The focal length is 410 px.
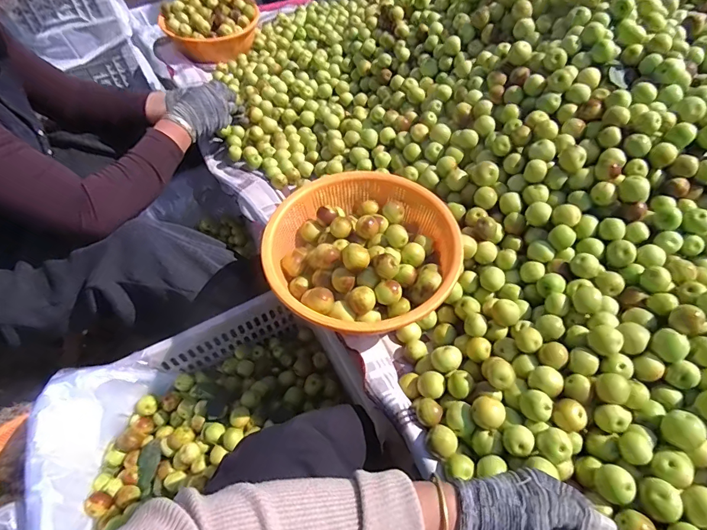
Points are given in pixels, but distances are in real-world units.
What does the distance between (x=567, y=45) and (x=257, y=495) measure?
781 mm

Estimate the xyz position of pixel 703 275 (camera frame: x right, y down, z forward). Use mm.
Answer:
(457, 14, 532)

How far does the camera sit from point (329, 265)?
55.6 cm

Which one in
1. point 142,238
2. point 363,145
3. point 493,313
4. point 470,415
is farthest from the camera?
point 363,145

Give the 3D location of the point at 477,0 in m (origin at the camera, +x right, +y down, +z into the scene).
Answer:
(0.258, -0.551, 0.860)

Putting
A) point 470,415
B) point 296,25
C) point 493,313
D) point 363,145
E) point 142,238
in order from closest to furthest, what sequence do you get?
1. point 470,415
2. point 493,313
3. point 142,238
4. point 363,145
5. point 296,25

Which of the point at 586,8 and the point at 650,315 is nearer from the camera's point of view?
the point at 650,315

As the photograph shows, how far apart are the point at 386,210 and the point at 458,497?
0.416m

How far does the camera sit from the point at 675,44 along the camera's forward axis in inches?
26.17

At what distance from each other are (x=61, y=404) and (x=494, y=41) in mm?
1011

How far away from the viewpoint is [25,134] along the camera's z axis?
0.724 metres

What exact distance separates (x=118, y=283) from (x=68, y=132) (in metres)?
0.437

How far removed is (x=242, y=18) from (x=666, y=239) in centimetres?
117.3

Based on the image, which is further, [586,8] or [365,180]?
[586,8]

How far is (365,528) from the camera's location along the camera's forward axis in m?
0.298

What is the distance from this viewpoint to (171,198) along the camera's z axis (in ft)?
3.573

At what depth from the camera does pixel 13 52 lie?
776 millimetres

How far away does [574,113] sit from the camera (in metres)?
0.650

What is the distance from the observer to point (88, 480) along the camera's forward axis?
65.9 cm

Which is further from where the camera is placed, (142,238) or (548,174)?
(142,238)

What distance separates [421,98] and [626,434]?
2.196 feet

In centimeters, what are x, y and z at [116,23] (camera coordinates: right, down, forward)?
(-71.2, -72.5, 125.9)

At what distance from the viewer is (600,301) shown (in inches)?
19.96
